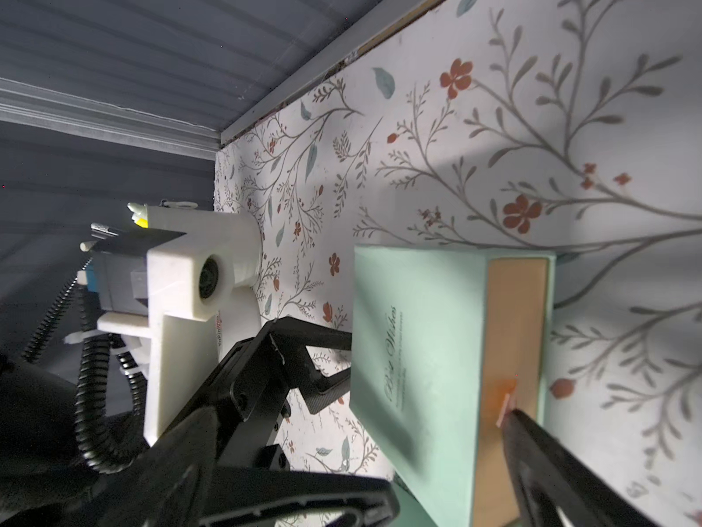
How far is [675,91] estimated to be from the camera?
8.8cm

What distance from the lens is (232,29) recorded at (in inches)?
10.67

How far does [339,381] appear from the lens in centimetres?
19.6

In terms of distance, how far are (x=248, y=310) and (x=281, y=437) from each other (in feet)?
0.458

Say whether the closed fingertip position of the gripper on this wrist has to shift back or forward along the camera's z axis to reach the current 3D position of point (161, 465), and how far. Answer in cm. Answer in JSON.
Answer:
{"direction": "back", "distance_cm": 2.5}

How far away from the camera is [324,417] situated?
25.9 centimetres

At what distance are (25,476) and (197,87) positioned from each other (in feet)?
1.328

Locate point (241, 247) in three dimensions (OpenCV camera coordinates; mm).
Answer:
(-126, -18, 347)

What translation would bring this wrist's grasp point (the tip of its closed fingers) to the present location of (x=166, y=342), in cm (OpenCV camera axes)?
(-7.7, -2.0, 2.4)

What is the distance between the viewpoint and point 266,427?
0.539ft

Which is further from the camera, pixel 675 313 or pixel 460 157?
pixel 460 157

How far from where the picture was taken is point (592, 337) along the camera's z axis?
0.351 ft

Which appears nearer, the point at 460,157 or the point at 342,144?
the point at 460,157

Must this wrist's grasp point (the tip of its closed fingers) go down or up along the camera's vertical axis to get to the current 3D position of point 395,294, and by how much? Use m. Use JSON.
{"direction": "up", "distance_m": 0.038}

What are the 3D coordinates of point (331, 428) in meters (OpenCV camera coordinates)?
(-0.016, 0.129, 0.250)

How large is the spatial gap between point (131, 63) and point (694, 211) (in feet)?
1.583

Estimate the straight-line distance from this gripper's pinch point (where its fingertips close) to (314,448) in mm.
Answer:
213

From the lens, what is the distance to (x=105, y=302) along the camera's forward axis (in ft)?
0.371

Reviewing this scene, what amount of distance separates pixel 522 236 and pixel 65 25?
42.6cm

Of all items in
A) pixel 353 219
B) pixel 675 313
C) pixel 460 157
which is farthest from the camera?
pixel 353 219

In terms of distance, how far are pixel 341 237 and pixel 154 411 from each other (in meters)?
0.151

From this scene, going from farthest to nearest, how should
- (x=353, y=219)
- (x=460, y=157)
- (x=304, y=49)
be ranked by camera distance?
(x=304, y=49), (x=353, y=219), (x=460, y=157)

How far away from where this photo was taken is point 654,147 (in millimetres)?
92

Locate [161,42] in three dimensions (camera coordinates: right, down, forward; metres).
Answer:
(-0.190, -0.208, 0.300)

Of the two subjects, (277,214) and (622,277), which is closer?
(622,277)

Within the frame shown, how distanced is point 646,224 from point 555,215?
1.07 inches

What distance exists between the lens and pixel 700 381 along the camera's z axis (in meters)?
0.086
